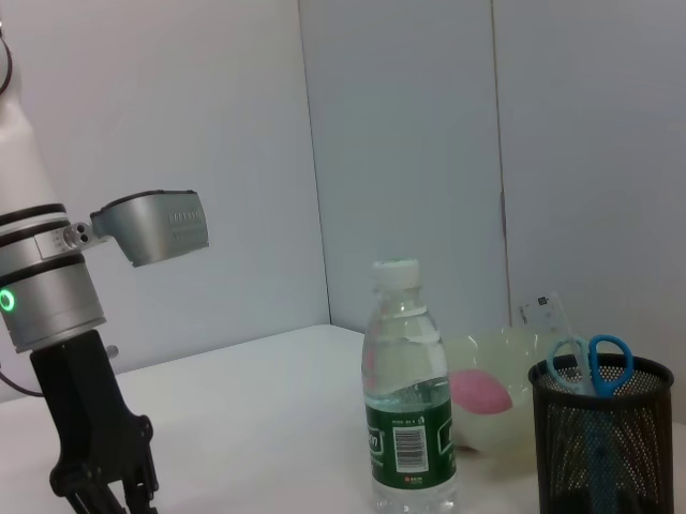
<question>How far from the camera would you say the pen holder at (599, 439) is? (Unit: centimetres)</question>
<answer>Roughly 37.3 centimetres</answer>
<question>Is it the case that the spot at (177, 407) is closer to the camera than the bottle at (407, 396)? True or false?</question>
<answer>False</answer>
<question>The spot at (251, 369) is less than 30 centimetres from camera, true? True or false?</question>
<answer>False</answer>
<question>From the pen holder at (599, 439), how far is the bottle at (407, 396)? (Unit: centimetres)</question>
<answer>Roughly 11.7 centimetres</answer>
